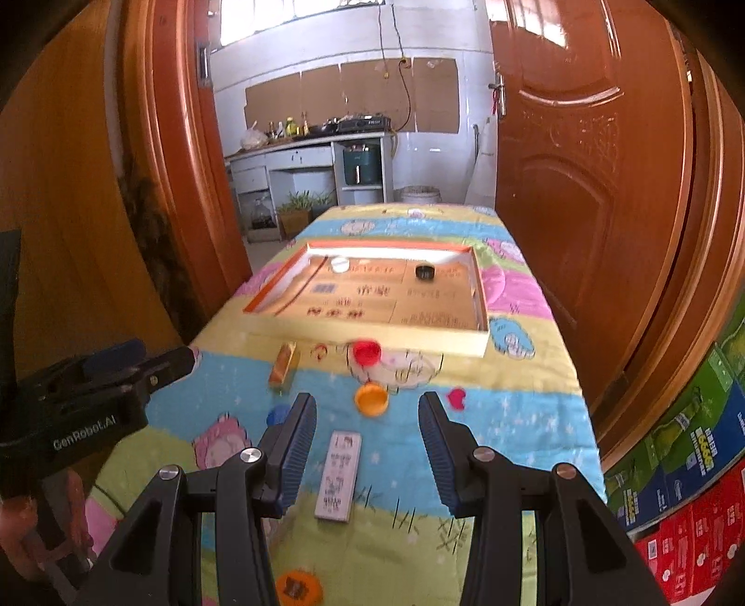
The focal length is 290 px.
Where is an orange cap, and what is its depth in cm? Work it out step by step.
Location: (371, 399)
Endpoints: (364, 416), (378, 384)
Apparent size = √((378 − 364)² + (416 − 384)²) = 35 px
True size ≈ 3.2 cm
Distance = focal length × true size ÷ apparent size = 290 × 3.2 ÷ 35 = 26.5 cm
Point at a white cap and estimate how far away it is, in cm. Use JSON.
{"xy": [340, 265], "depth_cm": 46.6}
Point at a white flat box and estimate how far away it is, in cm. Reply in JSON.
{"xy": [339, 474], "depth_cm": 19.9}
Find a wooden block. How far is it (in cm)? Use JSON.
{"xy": [284, 366], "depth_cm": 28.7}
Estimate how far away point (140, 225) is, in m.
0.27
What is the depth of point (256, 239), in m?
2.14
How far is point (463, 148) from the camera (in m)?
1.82
